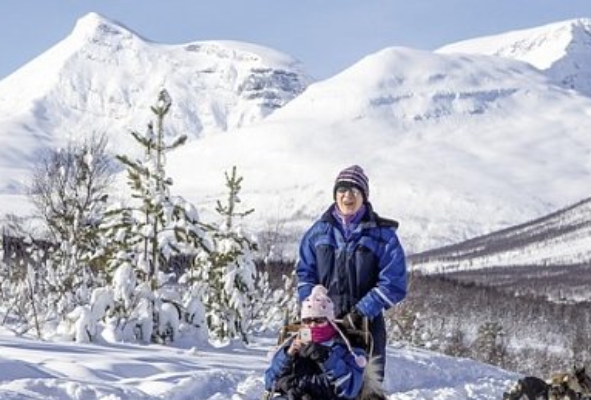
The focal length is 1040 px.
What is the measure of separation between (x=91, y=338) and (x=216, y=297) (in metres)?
8.76

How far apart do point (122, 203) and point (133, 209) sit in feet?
1.85

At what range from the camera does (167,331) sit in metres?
23.3

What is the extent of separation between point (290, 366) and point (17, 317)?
2298 cm

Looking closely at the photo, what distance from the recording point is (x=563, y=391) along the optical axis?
16.7 metres

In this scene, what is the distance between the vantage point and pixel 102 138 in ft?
93.2

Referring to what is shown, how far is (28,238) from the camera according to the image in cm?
3404

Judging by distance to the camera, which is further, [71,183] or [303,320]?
[71,183]

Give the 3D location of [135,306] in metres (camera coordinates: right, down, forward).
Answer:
(-3.57, 2.37, 22.96)

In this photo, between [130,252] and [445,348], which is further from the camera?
[445,348]

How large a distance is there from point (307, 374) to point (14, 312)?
2318 cm

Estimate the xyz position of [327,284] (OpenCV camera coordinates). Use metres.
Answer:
(0.27, 0.70, 8.64)

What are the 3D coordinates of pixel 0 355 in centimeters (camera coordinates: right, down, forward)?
(-414, 219, 1436)

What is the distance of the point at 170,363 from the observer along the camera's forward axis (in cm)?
1653

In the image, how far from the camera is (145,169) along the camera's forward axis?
77.6 feet

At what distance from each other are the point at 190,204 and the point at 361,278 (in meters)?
15.8

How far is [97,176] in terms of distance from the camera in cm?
2720

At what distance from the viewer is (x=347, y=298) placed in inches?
335

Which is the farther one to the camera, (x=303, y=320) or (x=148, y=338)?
(x=148, y=338)

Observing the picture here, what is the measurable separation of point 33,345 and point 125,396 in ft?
25.3

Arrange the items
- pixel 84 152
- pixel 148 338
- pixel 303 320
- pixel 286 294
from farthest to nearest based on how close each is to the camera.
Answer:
pixel 286 294 > pixel 84 152 > pixel 148 338 > pixel 303 320

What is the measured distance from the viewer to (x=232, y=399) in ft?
41.9

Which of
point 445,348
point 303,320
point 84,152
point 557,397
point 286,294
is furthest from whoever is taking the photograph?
point 445,348
